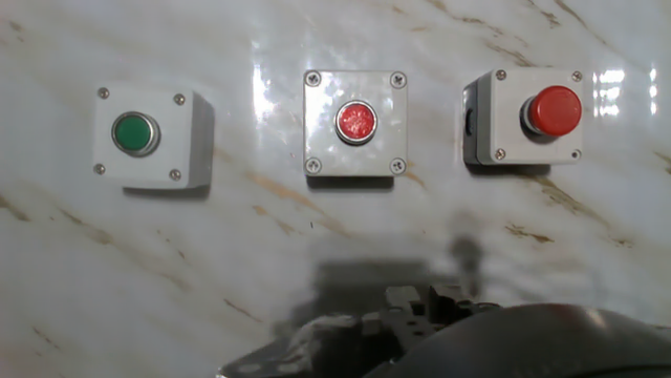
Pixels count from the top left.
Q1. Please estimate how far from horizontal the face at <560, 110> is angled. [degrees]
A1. 3 deg

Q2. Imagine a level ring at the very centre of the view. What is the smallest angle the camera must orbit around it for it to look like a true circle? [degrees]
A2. 3 deg

